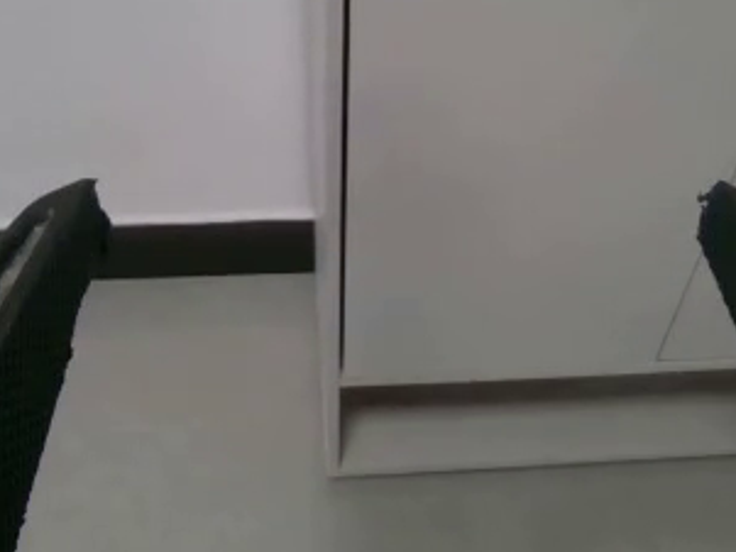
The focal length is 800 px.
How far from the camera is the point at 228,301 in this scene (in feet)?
2.563

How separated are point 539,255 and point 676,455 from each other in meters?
0.304

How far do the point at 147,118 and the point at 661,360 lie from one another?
1.522ft

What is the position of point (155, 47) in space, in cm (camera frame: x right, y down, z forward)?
(-17.6, -18.8, 64.1)

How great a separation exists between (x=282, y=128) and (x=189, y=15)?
0.130 meters

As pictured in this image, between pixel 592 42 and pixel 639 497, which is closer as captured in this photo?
pixel 592 42

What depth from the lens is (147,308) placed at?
770 millimetres

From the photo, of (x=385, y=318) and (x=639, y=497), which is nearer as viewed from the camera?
(x=385, y=318)

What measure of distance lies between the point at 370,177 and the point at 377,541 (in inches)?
12.94

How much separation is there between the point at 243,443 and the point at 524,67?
418 mm

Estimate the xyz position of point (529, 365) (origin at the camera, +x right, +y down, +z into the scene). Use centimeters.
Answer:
(11.5, 6.4, 58.7)

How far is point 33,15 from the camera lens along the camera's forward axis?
24.13 inches

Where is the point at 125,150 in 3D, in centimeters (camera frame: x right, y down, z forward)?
(-21.9, -11.4, 70.5)

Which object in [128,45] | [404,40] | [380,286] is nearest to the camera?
[404,40]

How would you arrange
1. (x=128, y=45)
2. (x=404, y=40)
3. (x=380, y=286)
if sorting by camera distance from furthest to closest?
(x=128, y=45) → (x=380, y=286) → (x=404, y=40)

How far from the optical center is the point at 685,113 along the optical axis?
442 mm

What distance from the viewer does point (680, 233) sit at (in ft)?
1.662

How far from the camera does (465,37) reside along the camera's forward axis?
39.2 centimetres

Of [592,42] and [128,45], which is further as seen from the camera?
[128,45]

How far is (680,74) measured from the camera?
0.424 meters

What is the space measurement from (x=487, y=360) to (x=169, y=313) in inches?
13.25

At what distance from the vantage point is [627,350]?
1.932 feet

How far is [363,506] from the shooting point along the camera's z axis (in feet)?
2.164
